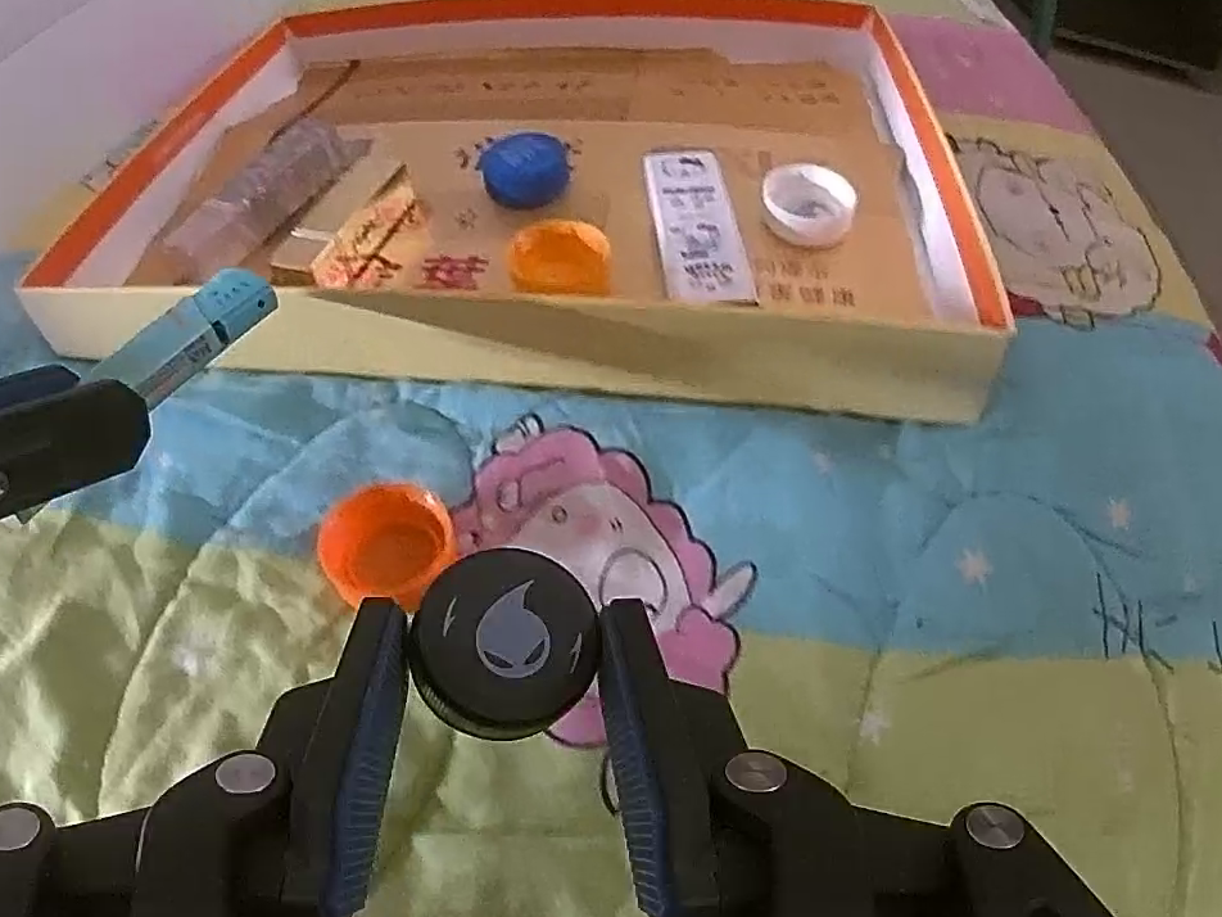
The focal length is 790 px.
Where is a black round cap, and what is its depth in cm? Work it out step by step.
Pixel: (505, 640)
Edges: (435, 712), (571, 575)
Span in pixels = √((571 - 435)² + (712 - 575)²) = 193 px
True span ≈ 2.9 cm
Distance from the camera = focal length × true span / span in pixels = 790 × 2.9 / 193 = 11.9 cm
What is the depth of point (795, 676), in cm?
14.9
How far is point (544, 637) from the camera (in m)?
0.116
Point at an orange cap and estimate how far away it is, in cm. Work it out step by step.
Pixel: (383, 542)
Edges: (317, 539), (454, 549)
Span in pixels = √((454 - 317)² + (549 - 539)²) = 137 px
True span ≈ 3.2 cm
Distance from the camera = focal length × true span / span in pixels = 790 × 3.2 / 137 = 18.5 cm
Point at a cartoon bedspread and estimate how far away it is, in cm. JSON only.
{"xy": [1053, 605], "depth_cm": 14.7}
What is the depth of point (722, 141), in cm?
27.3
